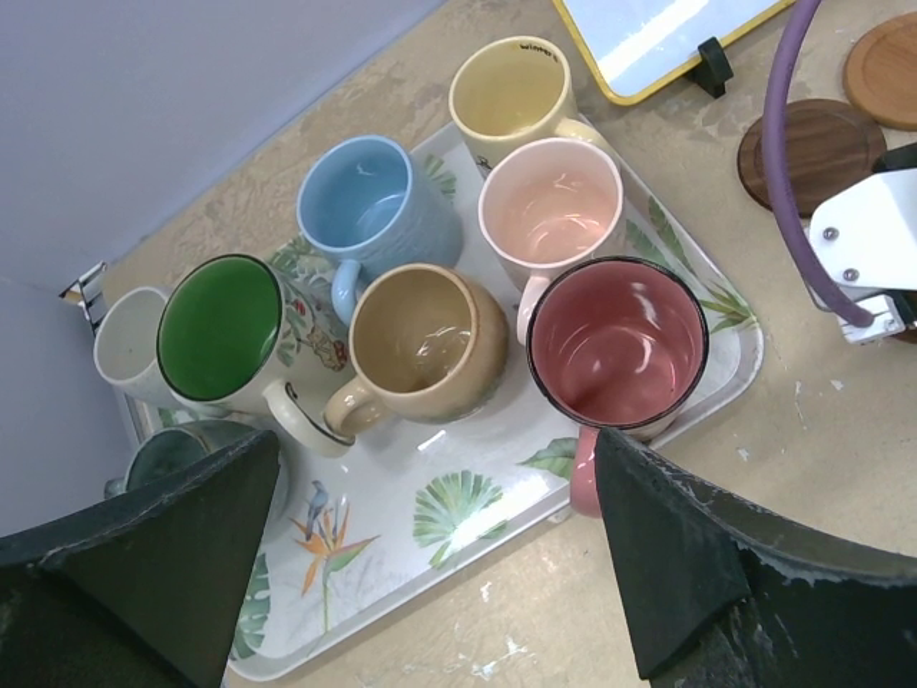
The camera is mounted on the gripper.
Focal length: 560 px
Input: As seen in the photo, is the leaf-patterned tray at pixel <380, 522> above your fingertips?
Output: No.
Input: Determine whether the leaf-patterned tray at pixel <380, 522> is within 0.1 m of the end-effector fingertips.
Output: No.
